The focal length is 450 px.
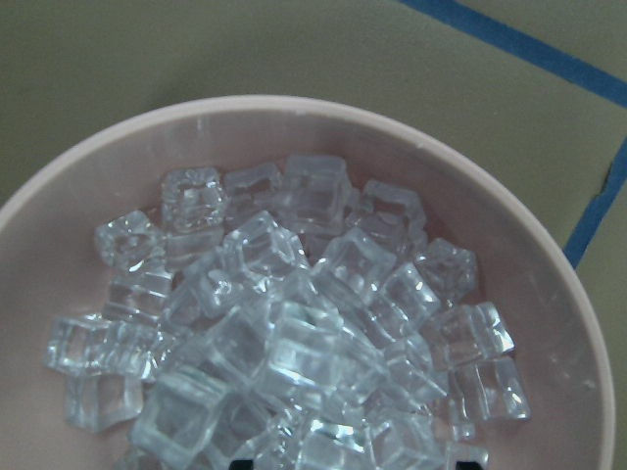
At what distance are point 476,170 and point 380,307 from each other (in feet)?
0.225

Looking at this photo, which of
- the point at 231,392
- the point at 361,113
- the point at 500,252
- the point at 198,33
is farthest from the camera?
the point at 198,33

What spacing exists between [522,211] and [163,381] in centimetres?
12.1

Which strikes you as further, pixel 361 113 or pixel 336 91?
pixel 336 91

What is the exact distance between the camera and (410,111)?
0.680ft

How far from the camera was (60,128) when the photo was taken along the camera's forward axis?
0.707ft

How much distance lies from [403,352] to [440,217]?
52mm

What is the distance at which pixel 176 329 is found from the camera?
0.176 m

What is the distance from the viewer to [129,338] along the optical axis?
0.173m

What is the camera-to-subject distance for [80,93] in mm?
212

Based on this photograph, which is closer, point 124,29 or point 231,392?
point 231,392

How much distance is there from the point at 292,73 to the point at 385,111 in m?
0.046

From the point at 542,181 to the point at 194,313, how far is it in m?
0.166

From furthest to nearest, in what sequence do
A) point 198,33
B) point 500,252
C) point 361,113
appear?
point 198,33 → point 500,252 → point 361,113

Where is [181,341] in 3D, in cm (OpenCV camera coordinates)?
(-5.1, 4.1, 17.4)

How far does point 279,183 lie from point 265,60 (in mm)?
71

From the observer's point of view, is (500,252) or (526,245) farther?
(500,252)

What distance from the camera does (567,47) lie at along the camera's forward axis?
0.656 feet

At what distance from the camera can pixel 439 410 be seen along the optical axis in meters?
0.176

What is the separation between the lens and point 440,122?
8.18 inches

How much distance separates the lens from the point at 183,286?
0.583ft

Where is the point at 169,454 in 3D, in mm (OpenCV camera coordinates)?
(-46, 70, 144)

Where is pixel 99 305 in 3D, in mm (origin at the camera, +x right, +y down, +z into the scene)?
(-86, 28, 180)
